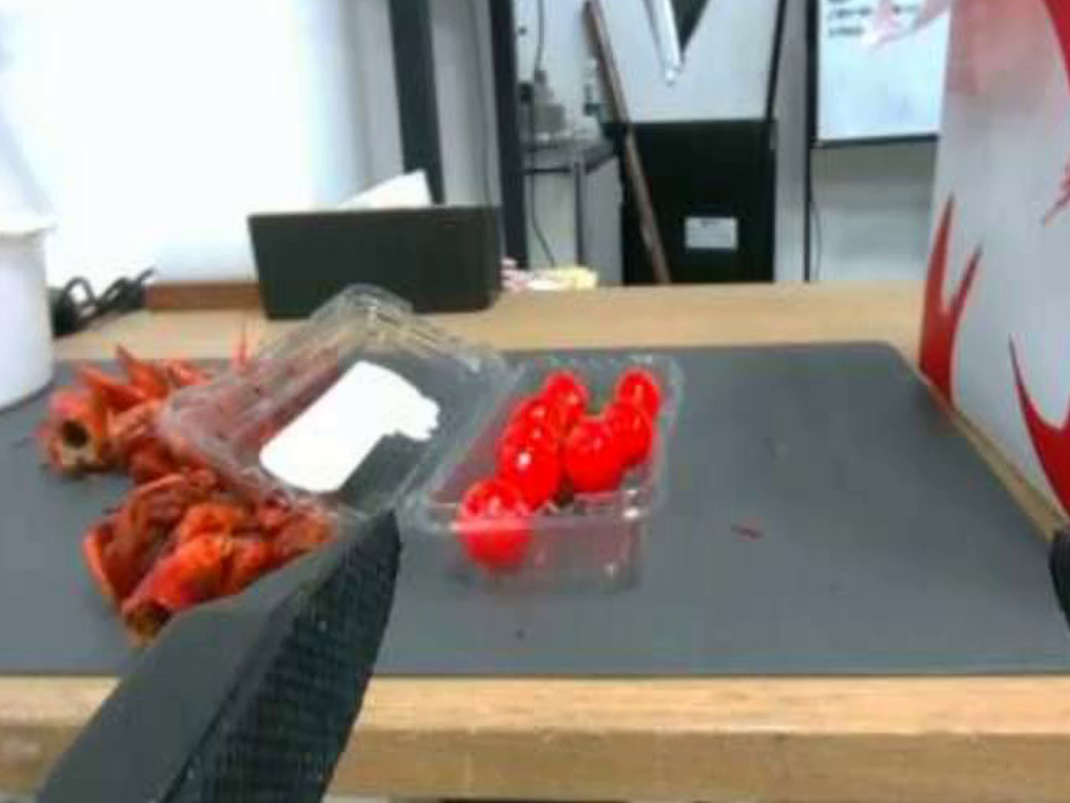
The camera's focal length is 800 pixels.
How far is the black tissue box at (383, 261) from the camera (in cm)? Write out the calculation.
True size ≈ 23.6 cm
Edges: (255, 266), (499, 257)
Size in pixels = √((499 − 255)² + (266 − 257)²) = 244 px
Distance from the camera = focal length × true size / size in pixels = 800 × 23.6 / 244 = 77.4 cm
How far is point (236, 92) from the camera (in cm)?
81.2
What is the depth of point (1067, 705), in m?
0.256
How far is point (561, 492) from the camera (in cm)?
39.0
